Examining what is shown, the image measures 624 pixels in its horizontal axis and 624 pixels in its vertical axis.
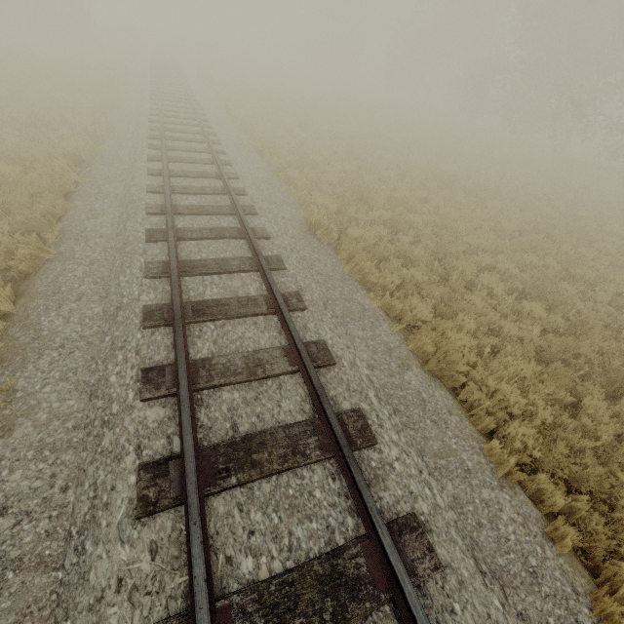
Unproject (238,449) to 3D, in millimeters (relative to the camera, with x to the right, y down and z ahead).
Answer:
(-779, 1460, 3303)

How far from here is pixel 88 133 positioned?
1151cm

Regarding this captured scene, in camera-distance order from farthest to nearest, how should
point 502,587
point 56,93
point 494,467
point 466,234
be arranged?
point 56,93 → point 466,234 → point 494,467 → point 502,587

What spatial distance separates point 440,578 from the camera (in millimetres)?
2793

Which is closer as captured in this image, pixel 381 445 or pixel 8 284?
pixel 381 445

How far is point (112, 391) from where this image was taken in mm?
3668

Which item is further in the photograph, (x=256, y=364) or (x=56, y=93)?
(x=56, y=93)

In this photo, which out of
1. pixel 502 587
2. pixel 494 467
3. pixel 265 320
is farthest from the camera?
pixel 265 320

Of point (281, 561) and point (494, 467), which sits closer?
point (281, 561)

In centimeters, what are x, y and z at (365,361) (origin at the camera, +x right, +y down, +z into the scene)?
(83, 77, 485)

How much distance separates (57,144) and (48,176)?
3827 mm

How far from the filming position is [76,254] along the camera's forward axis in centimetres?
569

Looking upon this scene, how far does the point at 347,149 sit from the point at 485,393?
1455 cm

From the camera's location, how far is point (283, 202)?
29.8ft

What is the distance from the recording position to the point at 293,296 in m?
5.45

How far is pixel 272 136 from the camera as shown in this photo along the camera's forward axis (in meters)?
15.8

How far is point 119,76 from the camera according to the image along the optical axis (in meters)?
19.5

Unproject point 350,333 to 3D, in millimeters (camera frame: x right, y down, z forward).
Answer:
(651, 371, 5273)

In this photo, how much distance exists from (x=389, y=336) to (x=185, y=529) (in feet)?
12.9

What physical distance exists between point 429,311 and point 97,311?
19.9 ft

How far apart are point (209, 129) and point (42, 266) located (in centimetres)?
1065
